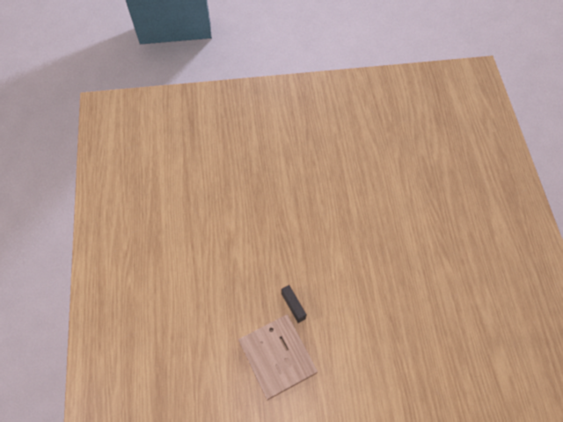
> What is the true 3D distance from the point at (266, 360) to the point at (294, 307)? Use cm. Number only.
10
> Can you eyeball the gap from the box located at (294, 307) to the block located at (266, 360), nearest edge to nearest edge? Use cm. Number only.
1
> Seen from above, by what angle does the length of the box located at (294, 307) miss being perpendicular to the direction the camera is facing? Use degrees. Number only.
61
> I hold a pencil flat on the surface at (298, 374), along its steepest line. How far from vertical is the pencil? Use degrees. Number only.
90
